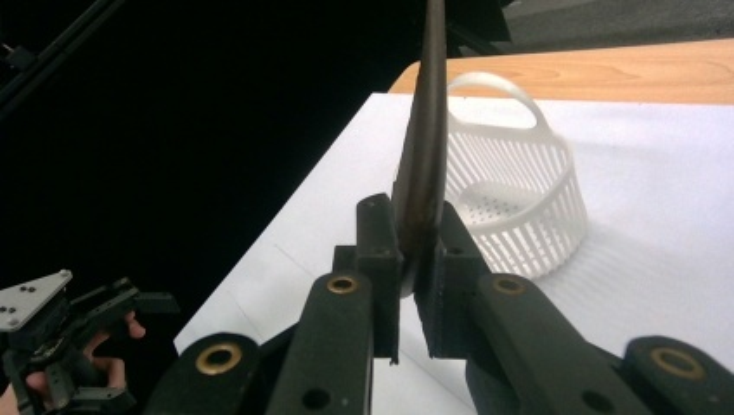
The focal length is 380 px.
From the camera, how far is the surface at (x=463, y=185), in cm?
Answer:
Seen from the camera, the surface at (x=463, y=185) lies at a depth of 37.6 cm.
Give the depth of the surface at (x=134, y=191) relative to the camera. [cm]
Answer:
The surface at (x=134, y=191) has a depth from the camera of 99.2 cm.
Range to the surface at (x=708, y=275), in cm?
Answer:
The surface at (x=708, y=275) sits 23.5 cm from the camera.
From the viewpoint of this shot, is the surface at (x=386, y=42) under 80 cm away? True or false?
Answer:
false
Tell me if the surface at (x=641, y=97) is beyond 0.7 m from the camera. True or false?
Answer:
false
